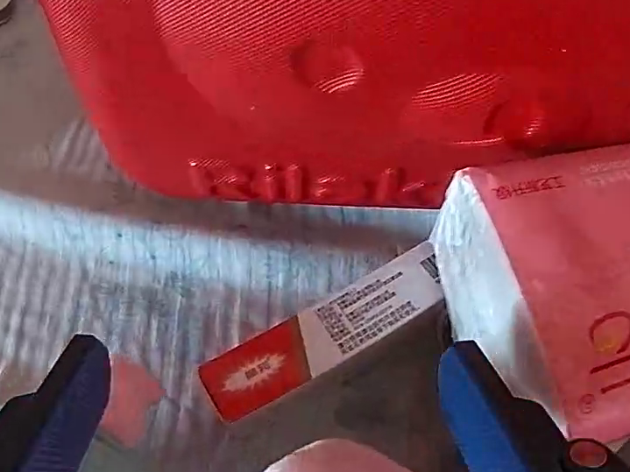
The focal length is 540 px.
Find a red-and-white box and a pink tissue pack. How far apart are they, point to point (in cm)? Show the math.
Red-and-white box: pixel (337, 332), depth ≈ 17.7 cm
Pink tissue pack: pixel (624, 285), depth ≈ 11.5 cm
Difference in the image plane ≈ 7.1 cm
Depth difference = 17.7 - 11.5 = 6.2 cm
Total distance = sqrt(difference in the image plane^2 + depth difference^2) = sqrt(7.1^2 + 6.2^2) = 9.4 cm
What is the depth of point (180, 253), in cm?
23.4
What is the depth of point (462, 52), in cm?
12.3
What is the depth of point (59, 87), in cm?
29.6
